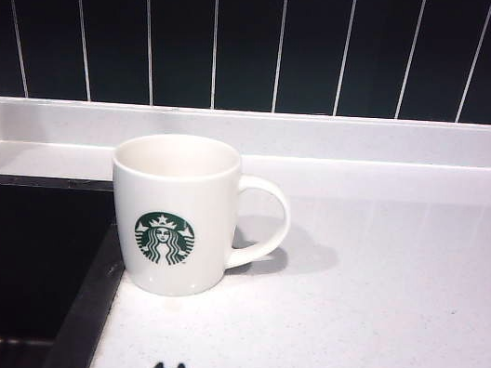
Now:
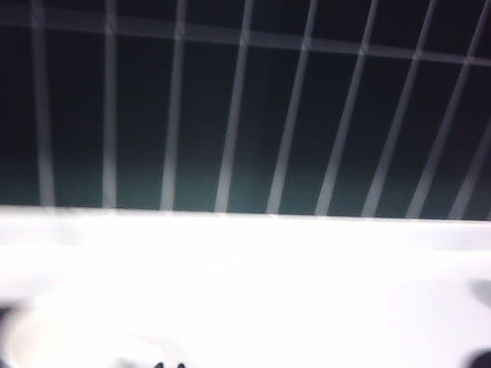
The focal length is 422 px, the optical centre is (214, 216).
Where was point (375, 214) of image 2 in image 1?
out of view
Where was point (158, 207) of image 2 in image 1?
[270, 110]
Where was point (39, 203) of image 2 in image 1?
[145, 102]
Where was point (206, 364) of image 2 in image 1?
[328, 245]
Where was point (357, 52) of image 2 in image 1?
out of view
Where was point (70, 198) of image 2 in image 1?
[174, 97]
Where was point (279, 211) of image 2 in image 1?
[405, 117]
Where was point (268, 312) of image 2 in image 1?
[397, 211]
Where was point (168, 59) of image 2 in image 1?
out of view
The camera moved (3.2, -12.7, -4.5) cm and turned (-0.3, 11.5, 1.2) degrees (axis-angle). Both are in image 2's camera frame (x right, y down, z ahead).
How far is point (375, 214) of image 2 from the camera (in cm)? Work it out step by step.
Same point in image 1: out of view, so can't triangulate
Estimated depth ~ 66.2 cm
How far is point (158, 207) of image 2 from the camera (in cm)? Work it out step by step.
Same point in image 1: (270, 110)
Lens distortion: small
Without the rotation = (270, 110) rotated by (0.3, -11.5, -1.2) degrees = (183, 108)
Parallax in y = 108 - 207 = -99 px
Pixels from centre = 108 - 216 = -108 px
Depth = (focal length * move down - pixels from centre * move ahead) / parallax = (422 * (-12.7) - (-108) * (-4.5)) / (-99) = (-5359.4 - 486) / (-99) = -5845.4 / (-99) = 59.0 cm
